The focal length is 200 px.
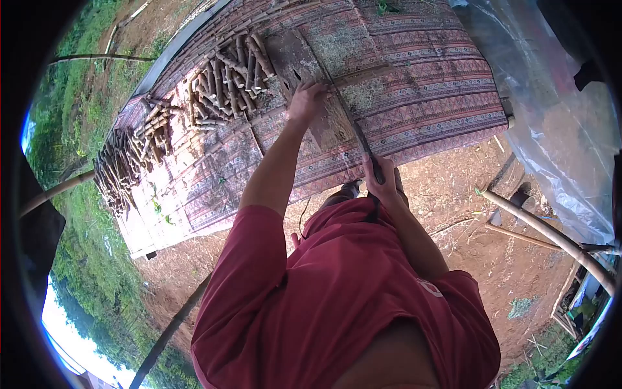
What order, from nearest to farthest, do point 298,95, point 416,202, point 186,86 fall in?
point 298,95, point 186,86, point 416,202

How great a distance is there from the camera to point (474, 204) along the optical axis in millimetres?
1287

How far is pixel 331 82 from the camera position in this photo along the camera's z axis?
493mm

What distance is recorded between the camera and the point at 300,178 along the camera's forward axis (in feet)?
2.04

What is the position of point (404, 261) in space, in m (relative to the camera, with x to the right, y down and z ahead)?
(0.151, 0.115, 0.333)

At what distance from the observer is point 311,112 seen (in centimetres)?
46.6

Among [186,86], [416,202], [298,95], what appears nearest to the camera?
[298,95]

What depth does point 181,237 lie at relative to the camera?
29.56 inches

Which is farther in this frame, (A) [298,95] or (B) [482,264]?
(B) [482,264]

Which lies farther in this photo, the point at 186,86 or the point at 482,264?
the point at 482,264

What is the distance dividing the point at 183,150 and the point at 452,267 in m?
2.01

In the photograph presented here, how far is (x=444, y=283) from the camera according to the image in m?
0.31

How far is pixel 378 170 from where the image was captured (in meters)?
0.44

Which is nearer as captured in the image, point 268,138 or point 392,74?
point 392,74

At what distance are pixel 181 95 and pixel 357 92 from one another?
0.66 metres

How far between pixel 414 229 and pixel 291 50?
0.60 meters

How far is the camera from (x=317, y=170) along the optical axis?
609mm

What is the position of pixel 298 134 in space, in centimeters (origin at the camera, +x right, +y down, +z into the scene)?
(-5.5, -15.0, 44.3)

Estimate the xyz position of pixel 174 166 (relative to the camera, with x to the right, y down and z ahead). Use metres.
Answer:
(-0.621, -0.136, 0.658)

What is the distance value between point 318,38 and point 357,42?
0.394ft

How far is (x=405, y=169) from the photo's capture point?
127.1cm

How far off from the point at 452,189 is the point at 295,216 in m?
1.20

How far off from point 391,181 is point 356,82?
0.972ft
